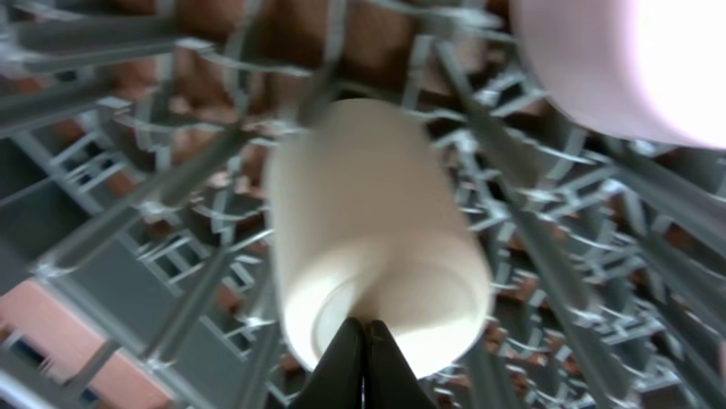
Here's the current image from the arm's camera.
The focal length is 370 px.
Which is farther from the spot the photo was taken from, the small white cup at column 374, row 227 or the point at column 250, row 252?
the point at column 250, row 252

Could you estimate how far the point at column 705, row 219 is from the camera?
0.128 m

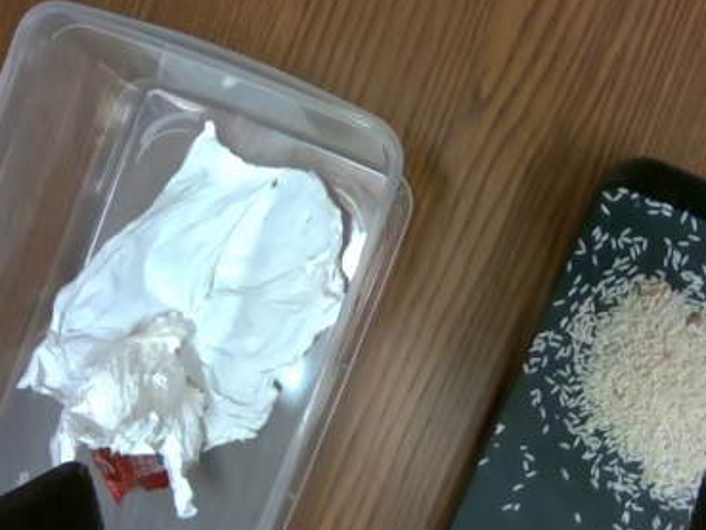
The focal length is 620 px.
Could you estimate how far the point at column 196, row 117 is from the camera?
0.380 m

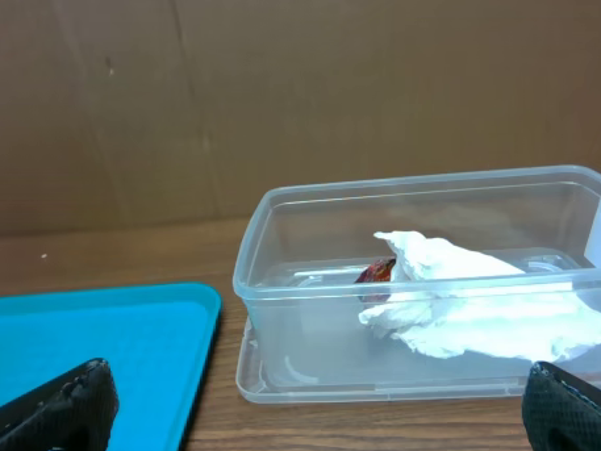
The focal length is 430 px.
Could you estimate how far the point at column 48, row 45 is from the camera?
0.564 m

